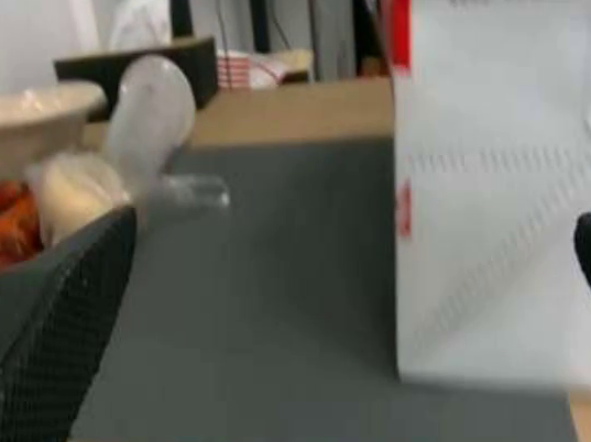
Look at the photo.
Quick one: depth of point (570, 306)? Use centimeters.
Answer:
23.6
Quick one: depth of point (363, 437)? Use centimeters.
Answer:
25.9
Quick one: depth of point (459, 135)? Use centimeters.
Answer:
22.7
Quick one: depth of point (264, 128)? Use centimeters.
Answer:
69.2
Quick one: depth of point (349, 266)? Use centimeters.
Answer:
38.5
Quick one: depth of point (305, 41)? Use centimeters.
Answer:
187.7
